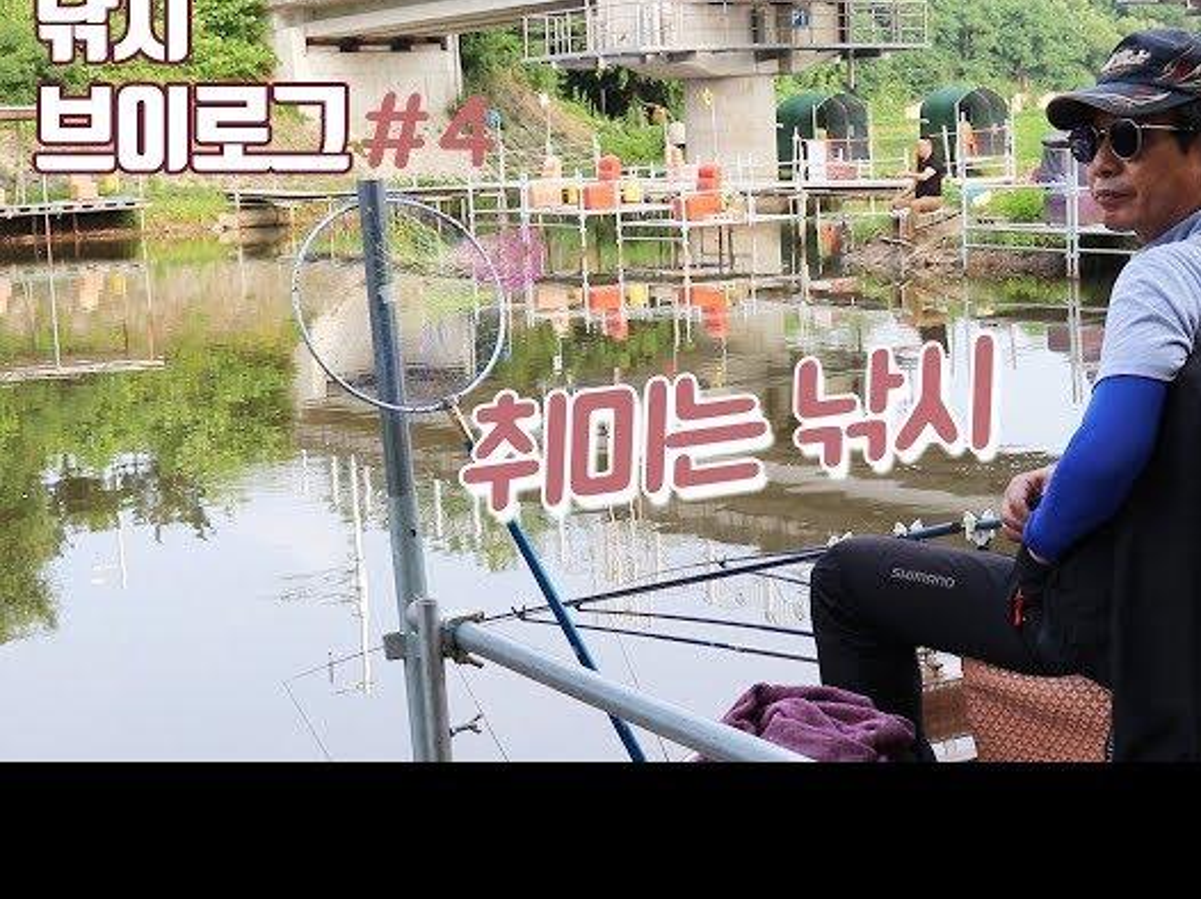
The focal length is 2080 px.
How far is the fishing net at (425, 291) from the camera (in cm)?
280.1
